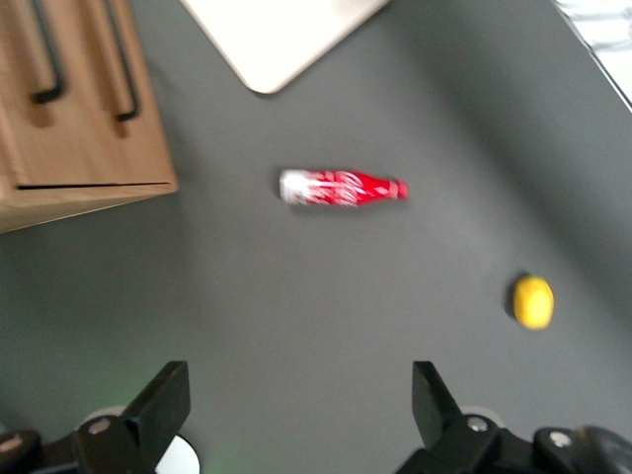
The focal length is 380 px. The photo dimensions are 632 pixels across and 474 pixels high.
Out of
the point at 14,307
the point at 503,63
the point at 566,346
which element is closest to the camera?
the point at 503,63

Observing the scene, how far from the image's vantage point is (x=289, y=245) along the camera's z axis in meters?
0.637

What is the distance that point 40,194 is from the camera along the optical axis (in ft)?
1.105

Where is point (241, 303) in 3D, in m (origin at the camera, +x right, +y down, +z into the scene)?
(-0.137, 0.115, 0.660)

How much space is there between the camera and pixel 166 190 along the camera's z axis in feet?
1.931

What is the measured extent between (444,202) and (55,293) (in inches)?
27.35

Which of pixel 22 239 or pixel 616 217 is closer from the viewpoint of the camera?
pixel 616 217

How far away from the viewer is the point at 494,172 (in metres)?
0.599

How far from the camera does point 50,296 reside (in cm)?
67.6

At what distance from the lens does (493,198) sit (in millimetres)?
606

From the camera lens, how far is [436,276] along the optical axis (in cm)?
63.3

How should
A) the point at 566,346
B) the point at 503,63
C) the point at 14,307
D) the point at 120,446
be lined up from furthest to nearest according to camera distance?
the point at 14,307 → the point at 566,346 → the point at 503,63 → the point at 120,446

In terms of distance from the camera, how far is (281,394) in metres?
0.686

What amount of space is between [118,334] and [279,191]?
39.4cm

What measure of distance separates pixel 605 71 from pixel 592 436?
63.3cm

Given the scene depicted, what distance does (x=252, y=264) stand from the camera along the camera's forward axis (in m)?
0.646

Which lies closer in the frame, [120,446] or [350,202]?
[120,446]

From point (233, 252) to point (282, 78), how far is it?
0.958ft

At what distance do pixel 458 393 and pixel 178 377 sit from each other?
65.1cm

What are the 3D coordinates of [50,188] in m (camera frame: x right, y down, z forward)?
(-0.251, -0.046, 0.351)

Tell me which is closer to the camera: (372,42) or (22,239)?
(372,42)

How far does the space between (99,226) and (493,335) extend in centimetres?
70.0

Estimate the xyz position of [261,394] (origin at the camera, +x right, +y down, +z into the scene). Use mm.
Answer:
(-108, 285, 688)
